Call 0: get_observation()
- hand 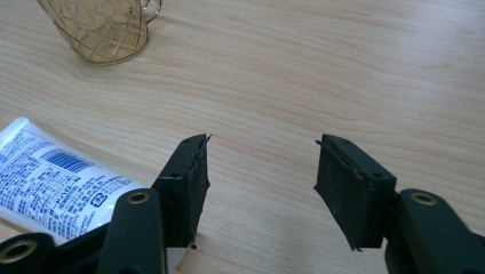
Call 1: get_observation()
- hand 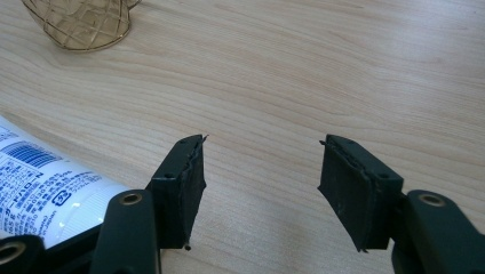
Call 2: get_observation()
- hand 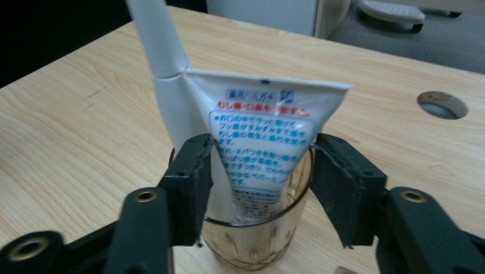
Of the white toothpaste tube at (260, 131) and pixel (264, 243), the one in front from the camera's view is the white toothpaste tube at (260, 131).
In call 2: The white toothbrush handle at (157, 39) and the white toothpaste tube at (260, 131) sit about 0.051 m from each other.
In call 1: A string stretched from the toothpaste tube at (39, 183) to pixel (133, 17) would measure 0.190 m.
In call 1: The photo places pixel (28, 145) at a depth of 0.129 m.
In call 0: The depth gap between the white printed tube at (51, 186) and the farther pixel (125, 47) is 0.100 m.
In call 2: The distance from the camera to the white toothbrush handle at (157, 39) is 0.091 m.
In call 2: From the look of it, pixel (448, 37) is 1.375 m from the camera.
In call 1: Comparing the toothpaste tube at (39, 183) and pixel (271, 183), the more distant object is pixel (271, 183).
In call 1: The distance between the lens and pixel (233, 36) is 0.224 m.
